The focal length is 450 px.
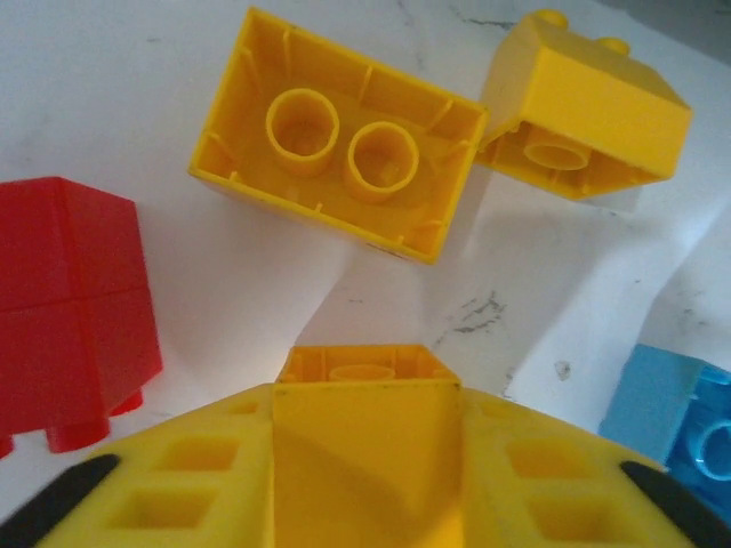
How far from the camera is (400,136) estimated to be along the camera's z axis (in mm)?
84

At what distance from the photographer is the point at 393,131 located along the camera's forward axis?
8.4 cm

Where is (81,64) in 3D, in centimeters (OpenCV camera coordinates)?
(-6.1, -4.5, 9.6)

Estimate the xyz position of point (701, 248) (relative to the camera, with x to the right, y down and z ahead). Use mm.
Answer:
(89, -6, 116)

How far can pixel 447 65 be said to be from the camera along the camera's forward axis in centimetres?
10.6

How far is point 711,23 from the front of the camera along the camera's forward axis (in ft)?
0.376

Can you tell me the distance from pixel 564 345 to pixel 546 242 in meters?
0.026

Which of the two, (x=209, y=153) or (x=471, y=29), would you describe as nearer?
(x=209, y=153)

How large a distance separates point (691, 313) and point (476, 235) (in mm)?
62

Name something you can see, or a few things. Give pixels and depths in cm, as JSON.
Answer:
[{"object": "small yellow lego", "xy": [363, 368], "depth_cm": 9.5}]

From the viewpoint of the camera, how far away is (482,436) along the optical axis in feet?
0.231

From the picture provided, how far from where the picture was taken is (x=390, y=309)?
0.106 metres

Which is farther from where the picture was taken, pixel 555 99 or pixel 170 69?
pixel 170 69

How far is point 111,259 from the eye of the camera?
0.269 feet

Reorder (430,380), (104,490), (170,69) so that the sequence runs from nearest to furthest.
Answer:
1. (104,490)
2. (430,380)
3. (170,69)

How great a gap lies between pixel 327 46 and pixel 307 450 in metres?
0.071

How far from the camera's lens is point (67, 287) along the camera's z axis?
2.68 inches

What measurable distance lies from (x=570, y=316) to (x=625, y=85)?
56 millimetres
